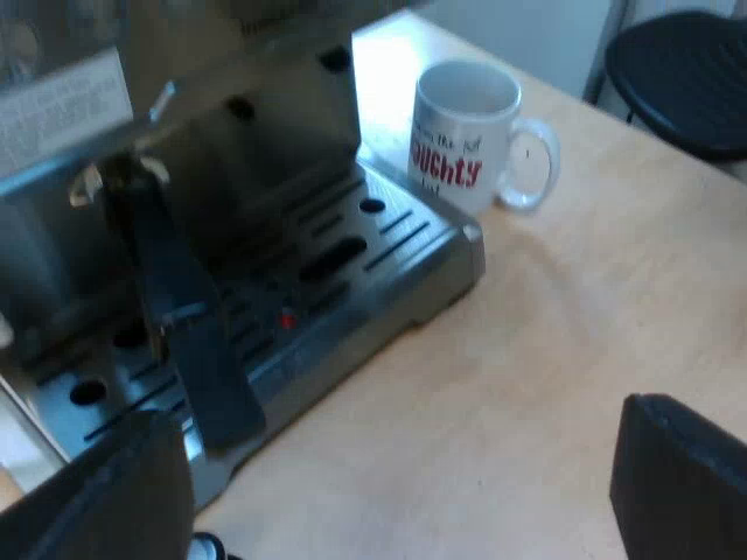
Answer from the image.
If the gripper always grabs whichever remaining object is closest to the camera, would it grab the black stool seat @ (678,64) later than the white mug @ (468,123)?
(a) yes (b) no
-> (a)
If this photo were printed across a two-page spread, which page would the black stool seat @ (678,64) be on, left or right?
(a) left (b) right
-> (b)
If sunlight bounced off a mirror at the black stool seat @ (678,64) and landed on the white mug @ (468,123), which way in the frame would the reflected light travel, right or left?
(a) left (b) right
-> (a)
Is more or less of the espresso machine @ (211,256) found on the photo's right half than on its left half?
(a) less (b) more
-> (a)
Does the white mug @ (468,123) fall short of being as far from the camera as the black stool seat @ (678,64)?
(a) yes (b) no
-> (a)
